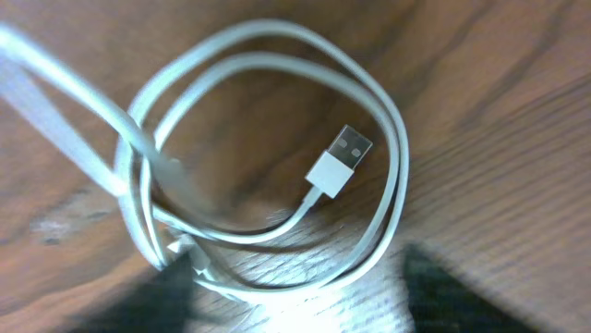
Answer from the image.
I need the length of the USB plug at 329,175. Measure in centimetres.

2.6 centimeters

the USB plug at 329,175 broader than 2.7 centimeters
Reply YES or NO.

NO

